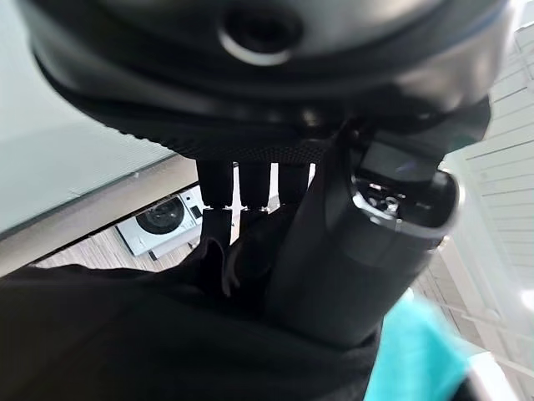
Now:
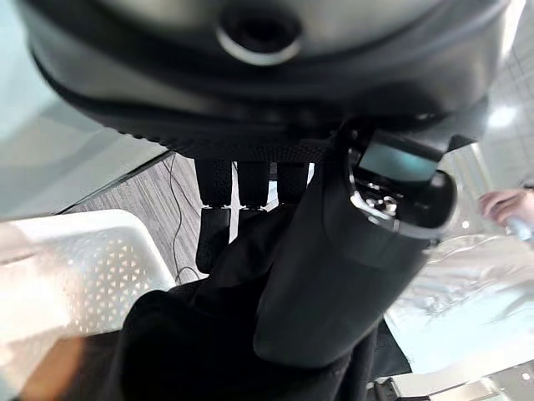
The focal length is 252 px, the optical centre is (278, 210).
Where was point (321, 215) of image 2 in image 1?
on the gripper
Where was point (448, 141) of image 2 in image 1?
on the gripper
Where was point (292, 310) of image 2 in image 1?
on the gripper
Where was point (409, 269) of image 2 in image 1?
on the gripper
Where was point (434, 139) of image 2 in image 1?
on the gripper
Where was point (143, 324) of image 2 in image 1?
on the gripper
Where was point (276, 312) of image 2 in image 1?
on the gripper
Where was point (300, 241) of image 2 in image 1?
on the gripper
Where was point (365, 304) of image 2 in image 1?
on the gripper
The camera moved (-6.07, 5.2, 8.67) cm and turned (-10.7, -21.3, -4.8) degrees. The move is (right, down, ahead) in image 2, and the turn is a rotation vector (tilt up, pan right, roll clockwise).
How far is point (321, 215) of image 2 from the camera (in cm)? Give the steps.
Same point in image 1: it moves with the camera, so can't triangulate
Depth ≈ 6.2 cm
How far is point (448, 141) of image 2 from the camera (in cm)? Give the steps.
Same point in image 1: it moves with the camera, so can't triangulate
Depth ≈ 6.3 cm
